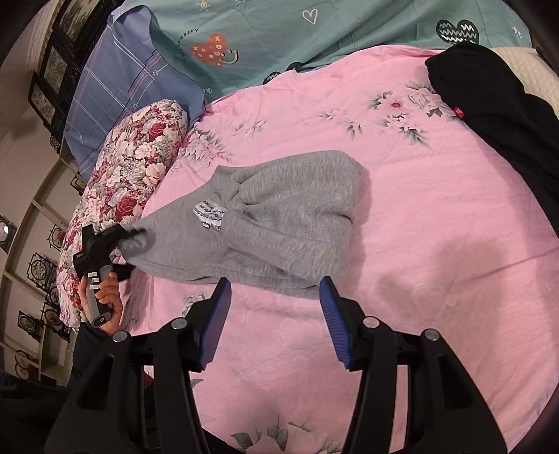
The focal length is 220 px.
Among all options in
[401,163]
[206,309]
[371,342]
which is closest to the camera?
[371,342]

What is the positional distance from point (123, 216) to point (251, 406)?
590mm

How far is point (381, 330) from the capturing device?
7.0 centimetres

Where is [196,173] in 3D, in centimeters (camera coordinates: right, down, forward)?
(-20.7, -14.1, 51.6)

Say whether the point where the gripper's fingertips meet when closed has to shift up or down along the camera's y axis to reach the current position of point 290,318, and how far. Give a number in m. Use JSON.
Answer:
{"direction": "down", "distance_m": 0.058}

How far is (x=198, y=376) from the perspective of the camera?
0.667 feet

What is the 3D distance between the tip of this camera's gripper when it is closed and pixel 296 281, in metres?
0.091

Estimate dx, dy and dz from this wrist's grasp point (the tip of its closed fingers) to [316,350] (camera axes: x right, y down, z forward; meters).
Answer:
(0.037, 0.079, 0.050)

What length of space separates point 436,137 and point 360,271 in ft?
0.815

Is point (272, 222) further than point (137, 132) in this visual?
No

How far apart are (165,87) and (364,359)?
36.28 inches

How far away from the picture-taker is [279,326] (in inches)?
8.32

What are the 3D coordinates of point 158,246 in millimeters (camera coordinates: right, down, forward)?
(-226, 35, 368)

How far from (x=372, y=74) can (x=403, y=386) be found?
559 millimetres

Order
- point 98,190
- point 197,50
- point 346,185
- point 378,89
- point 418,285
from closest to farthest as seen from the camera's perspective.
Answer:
1. point 418,285
2. point 346,185
3. point 378,89
4. point 197,50
5. point 98,190

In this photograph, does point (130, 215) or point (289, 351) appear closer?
point (289, 351)

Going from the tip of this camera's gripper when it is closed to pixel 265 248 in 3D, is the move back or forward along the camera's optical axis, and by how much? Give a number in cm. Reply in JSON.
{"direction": "forward", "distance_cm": 7.8}

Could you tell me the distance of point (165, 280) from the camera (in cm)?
34.3

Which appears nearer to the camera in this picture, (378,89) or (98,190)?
(378,89)

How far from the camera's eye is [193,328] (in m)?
0.075

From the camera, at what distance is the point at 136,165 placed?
1.837 ft

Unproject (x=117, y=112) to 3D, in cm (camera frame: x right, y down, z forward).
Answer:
(-81.4, -59.5, 75.9)

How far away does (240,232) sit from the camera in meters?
0.232

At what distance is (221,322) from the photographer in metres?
0.094

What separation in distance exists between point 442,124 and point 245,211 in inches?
13.70

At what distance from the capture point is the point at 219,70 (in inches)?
23.33

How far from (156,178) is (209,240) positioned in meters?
0.431
